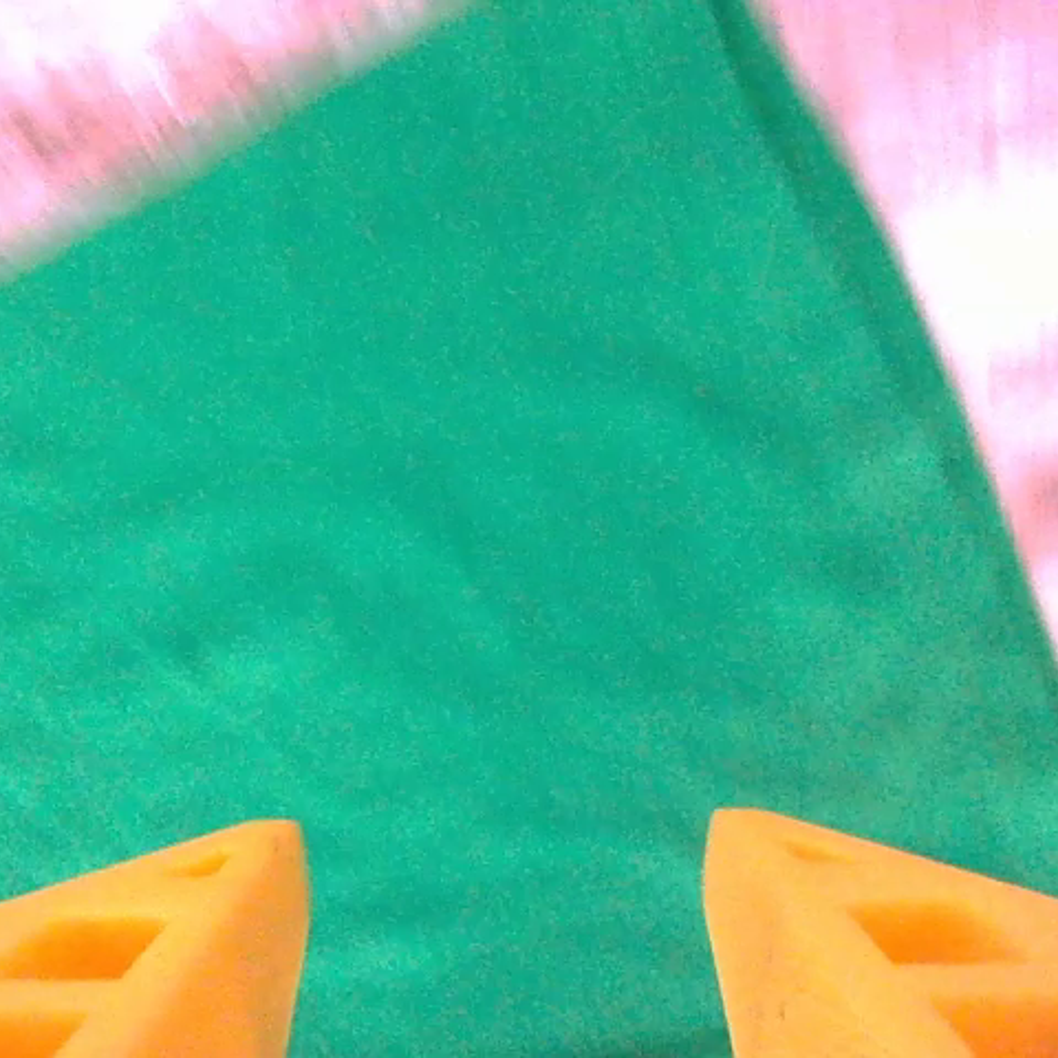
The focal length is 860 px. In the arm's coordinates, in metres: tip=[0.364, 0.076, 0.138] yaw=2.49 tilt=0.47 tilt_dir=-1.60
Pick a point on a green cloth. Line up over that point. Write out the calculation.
Green cloth: at (477, 490)
Where the gripper would land: (646, 642)
Gap right in the picture ~ -0.041 m
Gap up in the picture ~ 0.038 m
Picture right, in the arm's axes = (cos(yaw), sin(yaw)) = (cos(2.49), sin(2.49)) = (-0.795, 0.606)
Picture up, in the arm's axes = (-sin(yaw), cos(yaw)) = (-0.606, -0.795)
Move = gap right * picture right + gap up * picture up = -0.041 * (-0.795, 0.606) + 0.038 * (-0.606, -0.795) = (0.010, -0.055) m
Target = tip + move = (0.364, 0.076) + (0.010, -0.055) = (0.374, 0.021) m
Length of the move = sqrt(0.010**2 + (-0.055)**2) = 0.056 m
Lined up to begin with (within 0.02 m)? 0.056 >= 0.02, so no
